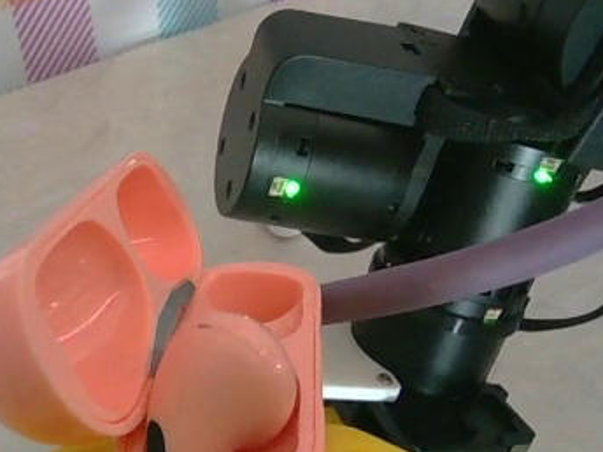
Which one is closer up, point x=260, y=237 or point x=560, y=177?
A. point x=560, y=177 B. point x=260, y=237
A
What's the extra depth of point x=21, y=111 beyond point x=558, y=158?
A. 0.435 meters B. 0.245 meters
A
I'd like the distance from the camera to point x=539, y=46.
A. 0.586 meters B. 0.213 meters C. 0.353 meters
B
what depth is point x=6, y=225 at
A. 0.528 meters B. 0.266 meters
A
